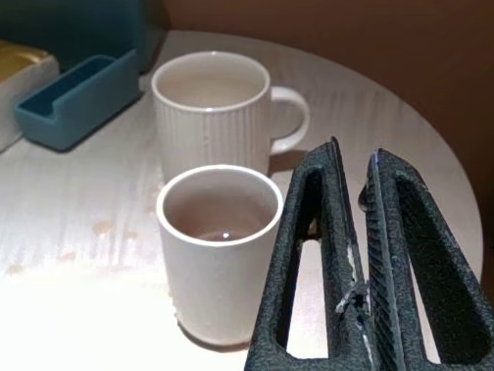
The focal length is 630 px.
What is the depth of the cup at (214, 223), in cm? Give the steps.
Physical size: about 11.1 cm
Edge pixels: (189, 333), (229, 164)
Size in pixels = sqrt((229 - 189)^2 + (333 - 164)^2) = 174 px
Depth = focal length * physical size / size in pixels = 630 * 11.1 / 174 = 40.2 cm
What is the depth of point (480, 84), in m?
0.868
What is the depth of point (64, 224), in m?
0.505
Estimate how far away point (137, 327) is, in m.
0.431
